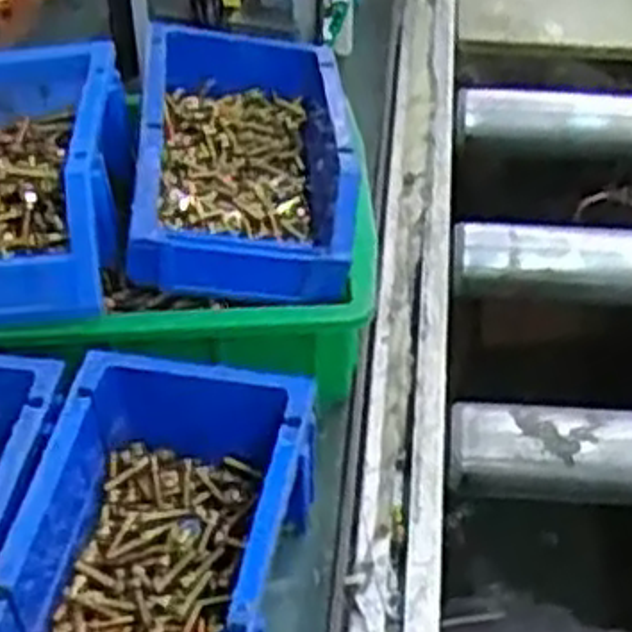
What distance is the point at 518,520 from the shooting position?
4.542 feet

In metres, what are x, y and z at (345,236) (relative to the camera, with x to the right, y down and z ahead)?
(0.013, -0.035, 0.501)

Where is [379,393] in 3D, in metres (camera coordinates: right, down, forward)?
(0.033, 0.040, 0.589)

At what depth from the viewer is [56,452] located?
477 millimetres

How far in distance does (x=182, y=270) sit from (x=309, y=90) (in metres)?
0.14

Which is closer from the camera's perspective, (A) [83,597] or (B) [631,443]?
(A) [83,597]

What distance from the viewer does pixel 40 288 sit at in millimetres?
491

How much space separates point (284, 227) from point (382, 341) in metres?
0.11

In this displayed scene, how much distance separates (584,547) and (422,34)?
819 millimetres

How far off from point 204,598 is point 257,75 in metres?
0.27

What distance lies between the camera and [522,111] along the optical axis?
799mm

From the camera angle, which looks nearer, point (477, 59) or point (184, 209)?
point (184, 209)

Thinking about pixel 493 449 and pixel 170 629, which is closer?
pixel 170 629

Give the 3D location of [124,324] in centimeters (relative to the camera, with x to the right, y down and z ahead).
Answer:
(-8.5, 0.3, 50.5)

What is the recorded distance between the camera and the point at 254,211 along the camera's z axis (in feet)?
1.79

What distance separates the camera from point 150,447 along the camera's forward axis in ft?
1.68

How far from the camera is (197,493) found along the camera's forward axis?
50.7cm

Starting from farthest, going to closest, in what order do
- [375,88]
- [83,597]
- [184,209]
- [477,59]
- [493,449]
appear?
[477,59]
[375,88]
[493,449]
[184,209]
[83,597]

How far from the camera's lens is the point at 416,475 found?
0.56 m

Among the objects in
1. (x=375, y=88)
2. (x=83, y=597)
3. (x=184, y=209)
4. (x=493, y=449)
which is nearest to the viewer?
(x=83, y=597)

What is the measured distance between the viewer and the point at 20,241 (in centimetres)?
50.6

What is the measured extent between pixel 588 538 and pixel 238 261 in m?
1.04

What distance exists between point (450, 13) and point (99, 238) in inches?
17.15
